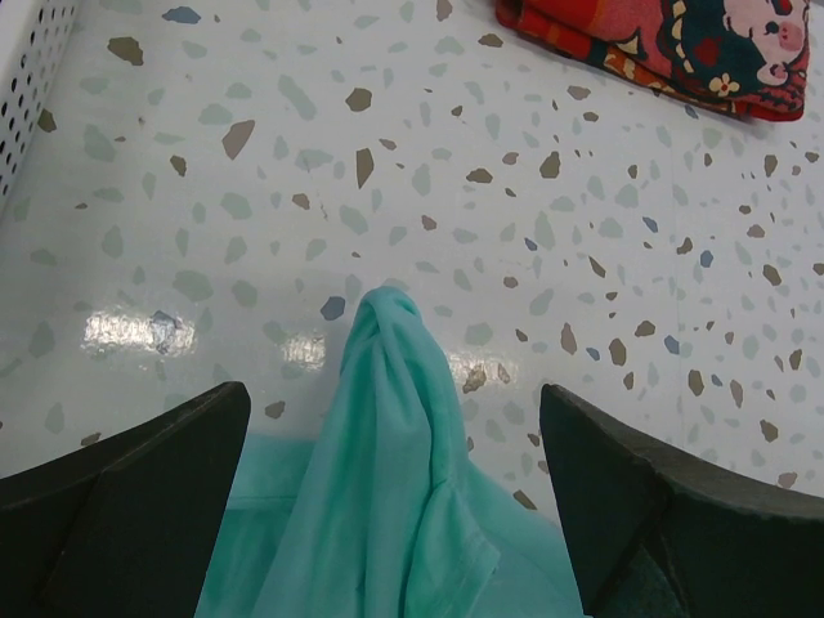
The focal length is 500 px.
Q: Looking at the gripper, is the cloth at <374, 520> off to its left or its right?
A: Left
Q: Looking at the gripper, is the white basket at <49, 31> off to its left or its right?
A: Left
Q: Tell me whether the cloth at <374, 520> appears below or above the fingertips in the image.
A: Below
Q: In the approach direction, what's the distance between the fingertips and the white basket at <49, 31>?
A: About 16.5cm
